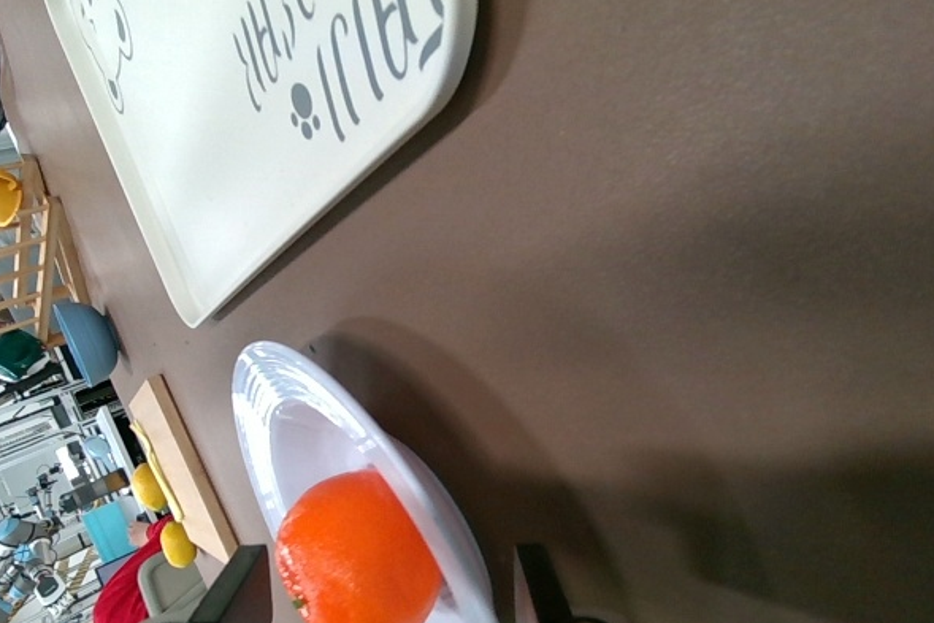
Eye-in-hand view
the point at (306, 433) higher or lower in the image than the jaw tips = Higher.
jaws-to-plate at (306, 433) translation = 5 cm left; 0 cm up; 13 cm forward.
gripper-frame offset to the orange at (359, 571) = 1 cm left; 3 cm down; 5 cm forward.
